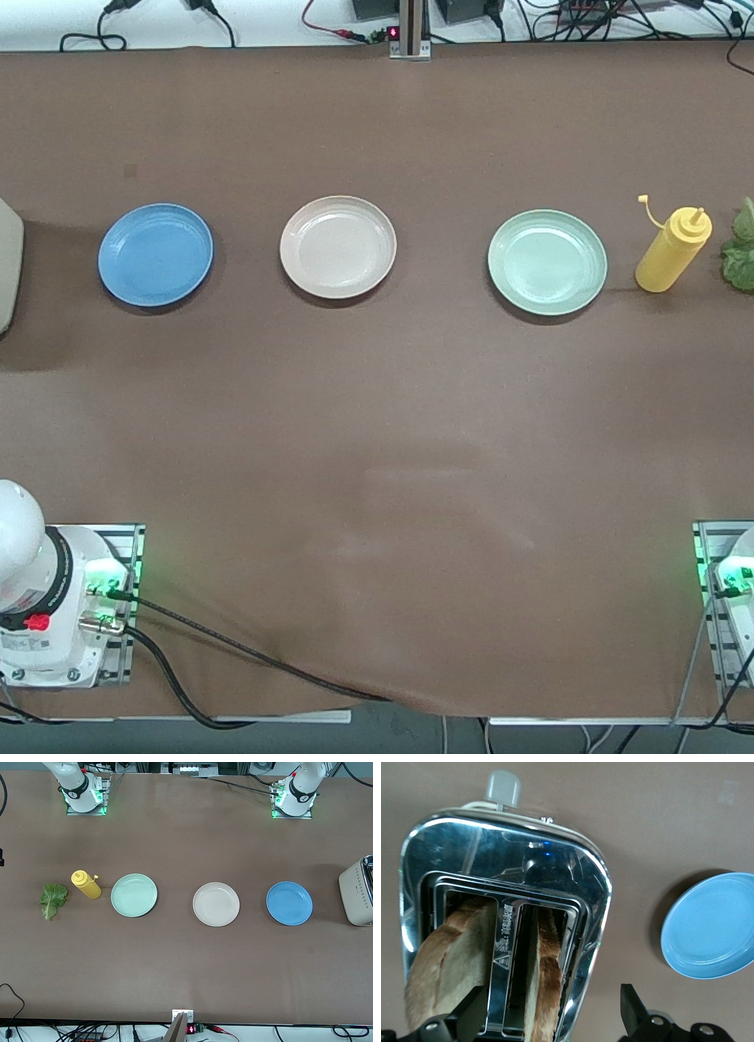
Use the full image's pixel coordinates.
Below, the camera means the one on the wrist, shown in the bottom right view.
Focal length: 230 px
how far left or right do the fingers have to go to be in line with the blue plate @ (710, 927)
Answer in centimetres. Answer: 25.4 cm right
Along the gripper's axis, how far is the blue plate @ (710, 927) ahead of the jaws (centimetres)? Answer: Approx. 22.5 cm
